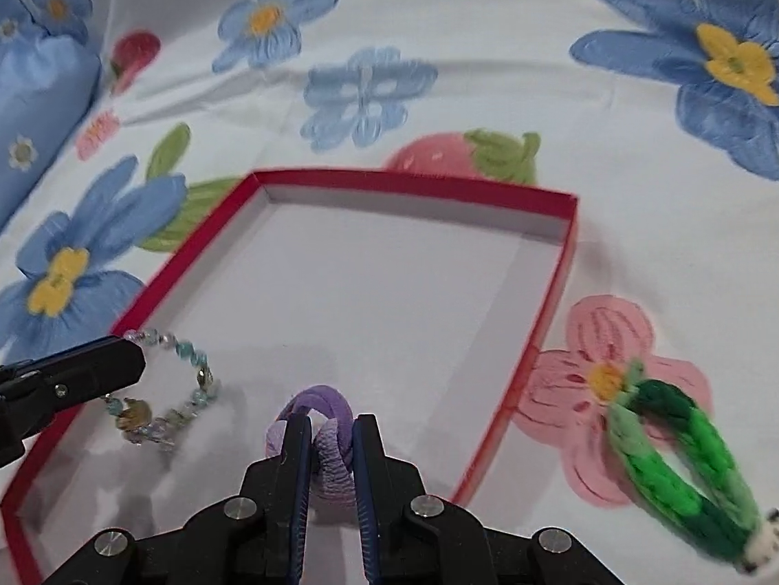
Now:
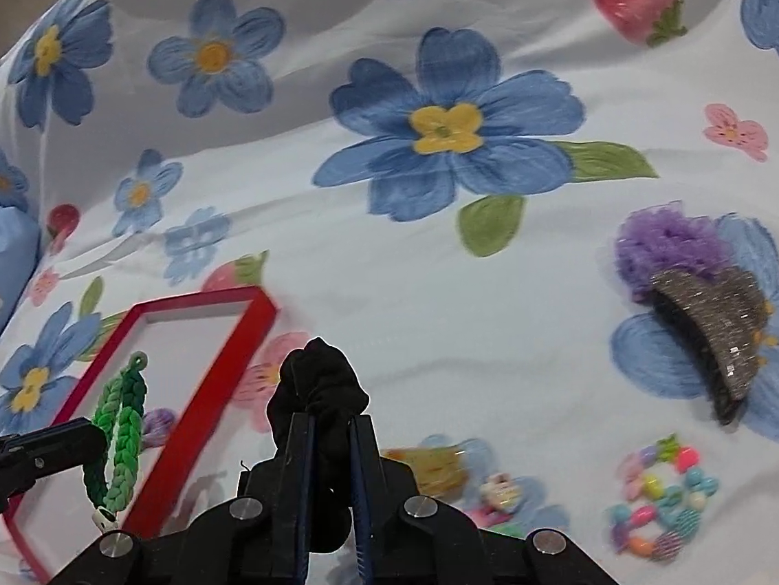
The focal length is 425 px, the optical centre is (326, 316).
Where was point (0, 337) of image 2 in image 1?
[27, 199]
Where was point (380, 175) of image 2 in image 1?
[682, 85]
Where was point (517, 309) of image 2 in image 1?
out of view
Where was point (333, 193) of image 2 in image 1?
[619, 82]
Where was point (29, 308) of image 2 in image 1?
[73, 162]
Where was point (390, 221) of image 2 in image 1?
[733, 165]
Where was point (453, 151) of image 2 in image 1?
[756, 97]
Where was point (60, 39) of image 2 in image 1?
out of view
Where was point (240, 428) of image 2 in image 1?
[547, 486]
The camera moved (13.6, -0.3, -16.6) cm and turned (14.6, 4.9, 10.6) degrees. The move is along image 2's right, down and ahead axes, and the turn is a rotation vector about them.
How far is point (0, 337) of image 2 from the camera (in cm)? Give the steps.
Match in image 1: (27, 199)
Lens distortion: too large to triangulate
Depth by eye ≈ 61.6 cm
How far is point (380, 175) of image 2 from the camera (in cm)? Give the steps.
Match in image 1: (682, 85)
Lens distortion: too large to triangulate
Depth by eye ≈ 39.3 cm
